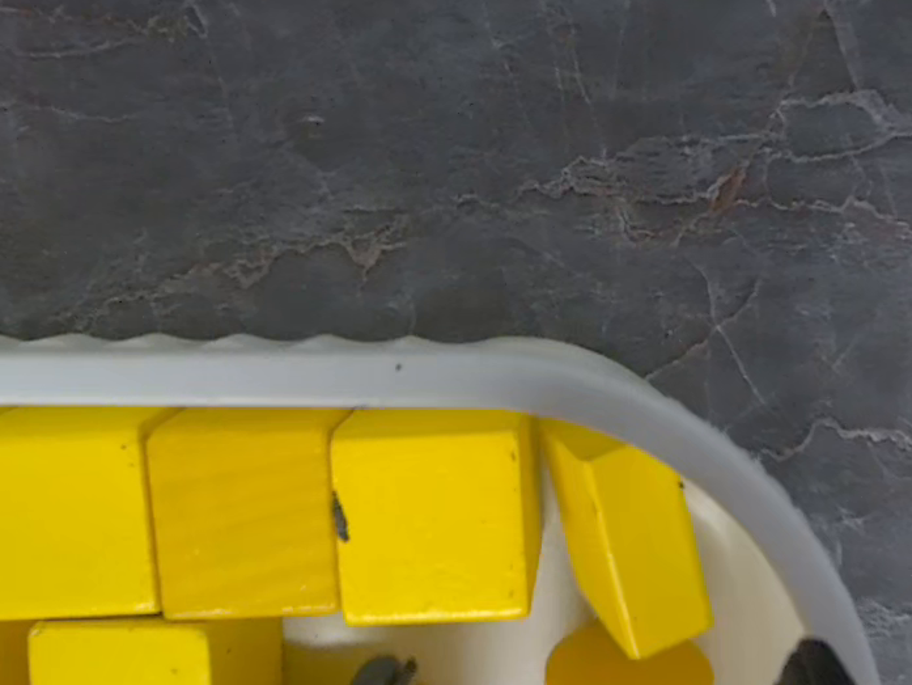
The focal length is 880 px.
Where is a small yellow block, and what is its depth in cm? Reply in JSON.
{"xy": [435, 470], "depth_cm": 14.2}
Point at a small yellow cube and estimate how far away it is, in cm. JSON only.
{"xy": [50, 465], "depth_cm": 14.4}
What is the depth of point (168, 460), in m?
0.144
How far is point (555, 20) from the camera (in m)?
0.167
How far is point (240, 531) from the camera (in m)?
0.144
